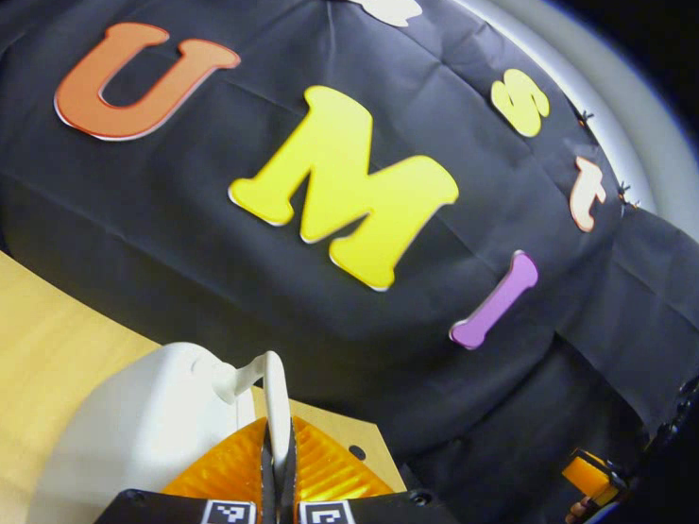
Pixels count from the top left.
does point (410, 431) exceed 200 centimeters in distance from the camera No
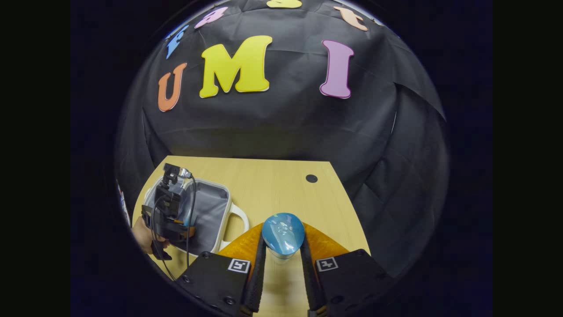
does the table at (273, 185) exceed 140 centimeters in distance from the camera No
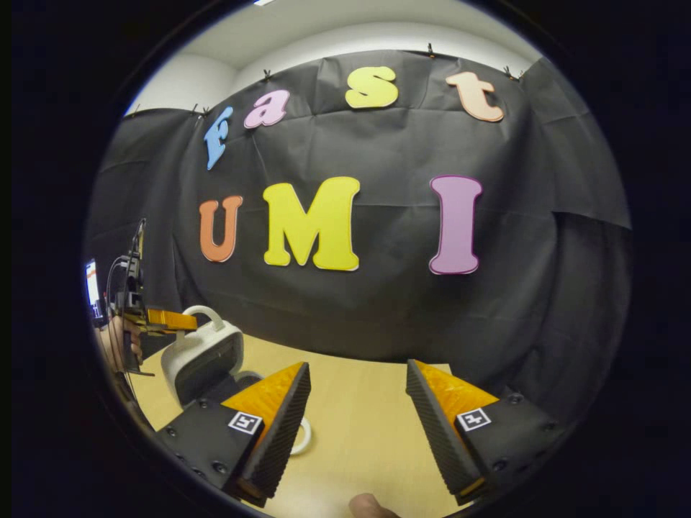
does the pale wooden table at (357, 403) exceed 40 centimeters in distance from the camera Yes
